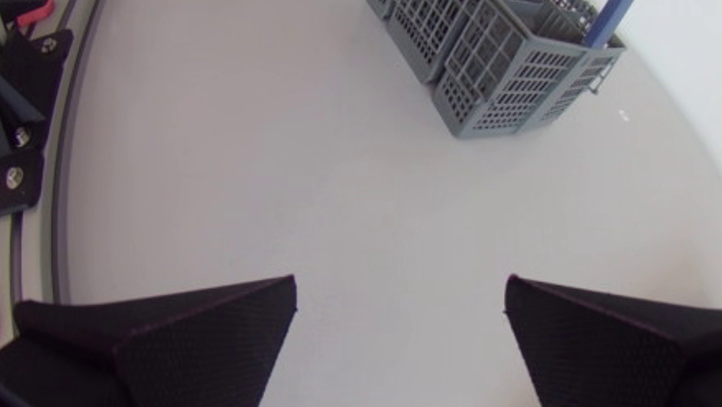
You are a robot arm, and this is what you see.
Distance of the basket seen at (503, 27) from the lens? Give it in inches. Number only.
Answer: 9
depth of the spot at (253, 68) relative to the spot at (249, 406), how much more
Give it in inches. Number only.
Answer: 8
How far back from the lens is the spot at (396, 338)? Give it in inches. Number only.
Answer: 8
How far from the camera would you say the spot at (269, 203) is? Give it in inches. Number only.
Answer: 9
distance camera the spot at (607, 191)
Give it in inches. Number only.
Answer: 13
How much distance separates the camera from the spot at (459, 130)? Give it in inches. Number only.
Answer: 12
